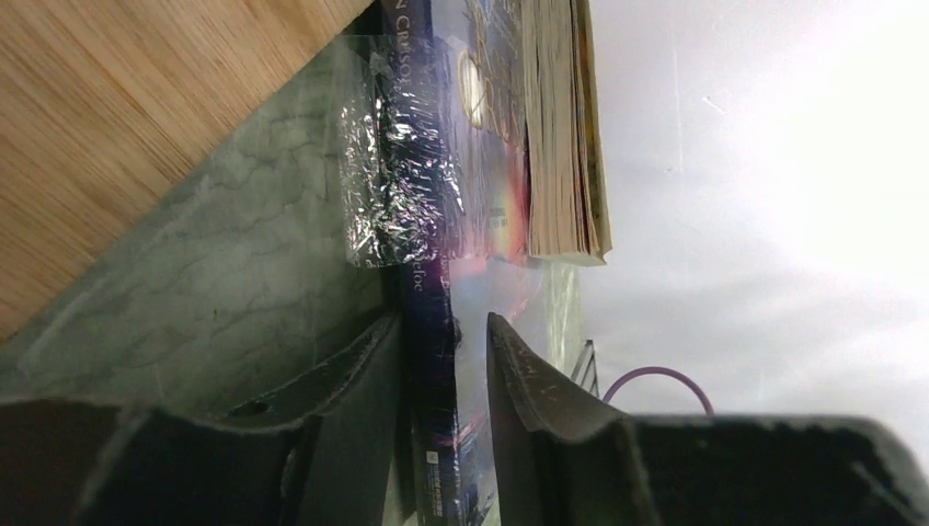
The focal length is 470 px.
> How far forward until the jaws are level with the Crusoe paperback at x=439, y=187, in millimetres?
18 millimetres along the approach axis.
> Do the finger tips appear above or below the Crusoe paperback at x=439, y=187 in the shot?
The finger tips appear below the Crusoe paperback at x=439, y=187 in the shot.
